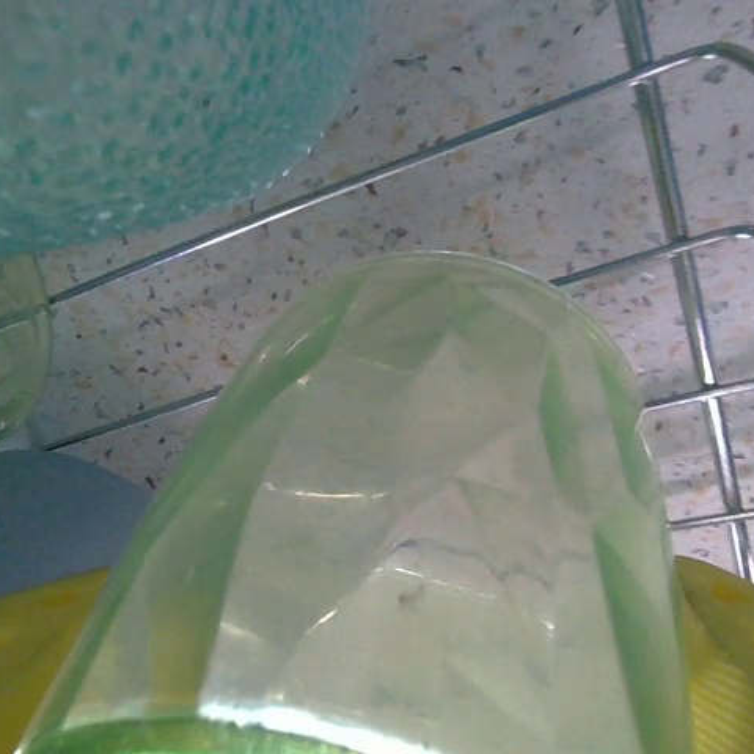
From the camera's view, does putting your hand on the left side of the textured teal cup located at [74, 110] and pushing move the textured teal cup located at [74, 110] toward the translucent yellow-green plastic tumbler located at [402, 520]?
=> yes
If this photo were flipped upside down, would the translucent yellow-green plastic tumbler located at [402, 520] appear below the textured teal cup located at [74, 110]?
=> no
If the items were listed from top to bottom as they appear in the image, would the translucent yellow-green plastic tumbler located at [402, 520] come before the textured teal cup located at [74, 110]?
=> no
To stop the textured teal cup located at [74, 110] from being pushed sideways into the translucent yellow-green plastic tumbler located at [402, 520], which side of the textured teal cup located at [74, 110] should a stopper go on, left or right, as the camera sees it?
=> right
